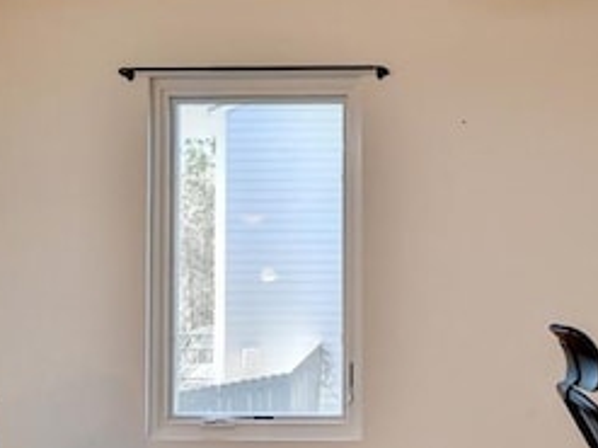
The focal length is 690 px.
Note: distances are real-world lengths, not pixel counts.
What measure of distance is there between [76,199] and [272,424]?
4.11ft

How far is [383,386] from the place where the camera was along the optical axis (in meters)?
2.85

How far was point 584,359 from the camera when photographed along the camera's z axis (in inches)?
74.0

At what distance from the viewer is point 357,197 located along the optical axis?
2.91m

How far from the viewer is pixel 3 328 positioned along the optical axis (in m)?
3.21

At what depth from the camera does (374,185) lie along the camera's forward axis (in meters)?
2.92

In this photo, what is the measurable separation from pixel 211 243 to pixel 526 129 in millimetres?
1409

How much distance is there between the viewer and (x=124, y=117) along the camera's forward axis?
3168 mm

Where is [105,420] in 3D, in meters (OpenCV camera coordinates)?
(-0.77, 0.83, 3.09)

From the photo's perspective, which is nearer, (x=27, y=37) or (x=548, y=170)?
(x=548, y=170)

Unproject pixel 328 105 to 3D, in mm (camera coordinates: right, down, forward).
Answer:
(148, -493, 3002)

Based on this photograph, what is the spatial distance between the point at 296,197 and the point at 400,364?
0.83 meters

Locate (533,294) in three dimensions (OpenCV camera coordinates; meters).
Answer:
(0.98, 0.29, 2.75)

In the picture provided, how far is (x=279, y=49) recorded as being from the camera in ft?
10.0

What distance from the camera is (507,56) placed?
283cm

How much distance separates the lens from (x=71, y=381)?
314cm

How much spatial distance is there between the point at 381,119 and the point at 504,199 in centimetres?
62

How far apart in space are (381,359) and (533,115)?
1205 millimetres

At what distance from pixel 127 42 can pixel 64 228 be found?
0.83 meters
